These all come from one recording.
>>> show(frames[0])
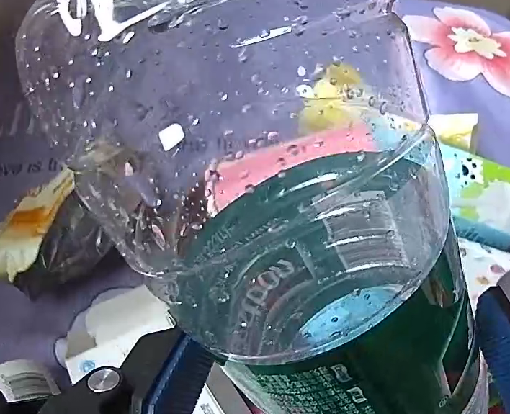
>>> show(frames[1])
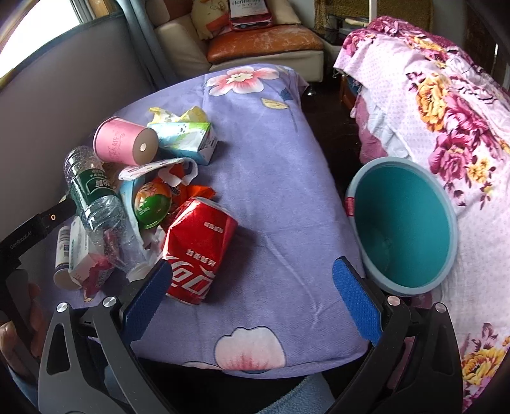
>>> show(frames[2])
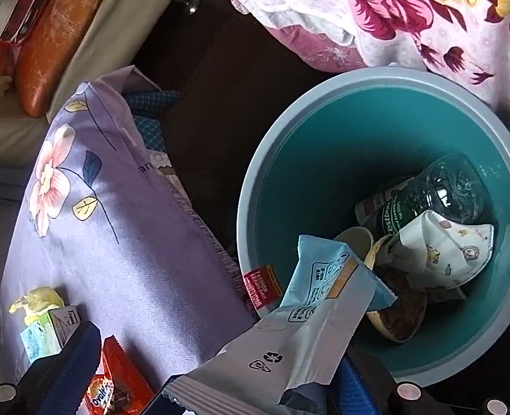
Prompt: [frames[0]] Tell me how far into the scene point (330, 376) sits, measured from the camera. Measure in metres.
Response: 0.085 m, roughly.

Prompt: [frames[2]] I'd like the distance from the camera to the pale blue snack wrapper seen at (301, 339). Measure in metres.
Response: Roughly 0.108 m.

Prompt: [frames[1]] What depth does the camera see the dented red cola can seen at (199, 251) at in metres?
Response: It's 0.166 m away.

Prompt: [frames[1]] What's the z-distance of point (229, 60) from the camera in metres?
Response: Point (229, 60) sits about 0.822 m away.

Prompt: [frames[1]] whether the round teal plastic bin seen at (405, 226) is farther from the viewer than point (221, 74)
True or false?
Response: false

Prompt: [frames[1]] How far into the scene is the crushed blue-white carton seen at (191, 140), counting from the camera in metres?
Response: 0.244 m.

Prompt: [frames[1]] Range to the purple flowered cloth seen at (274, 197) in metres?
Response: Its depth is about 0.225 m.

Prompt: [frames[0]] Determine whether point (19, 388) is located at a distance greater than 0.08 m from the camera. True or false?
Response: true

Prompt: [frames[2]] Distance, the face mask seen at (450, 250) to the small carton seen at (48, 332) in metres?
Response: Looks like 0.425 m.

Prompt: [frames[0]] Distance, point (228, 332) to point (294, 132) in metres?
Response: About 0.042 m.

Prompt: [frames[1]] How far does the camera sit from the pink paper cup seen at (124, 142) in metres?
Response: Around 0.203 m.

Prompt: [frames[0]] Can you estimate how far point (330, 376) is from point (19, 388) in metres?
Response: My estimate is 0.179 m.

